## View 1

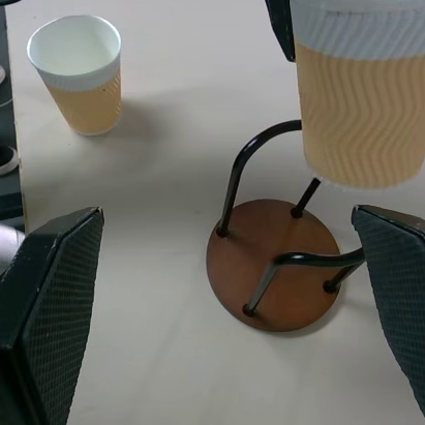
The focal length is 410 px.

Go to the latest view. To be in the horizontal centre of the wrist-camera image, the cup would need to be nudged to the right.
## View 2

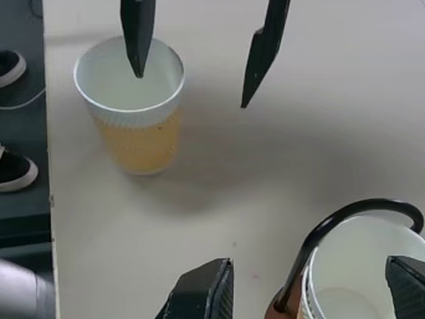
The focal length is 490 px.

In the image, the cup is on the left.
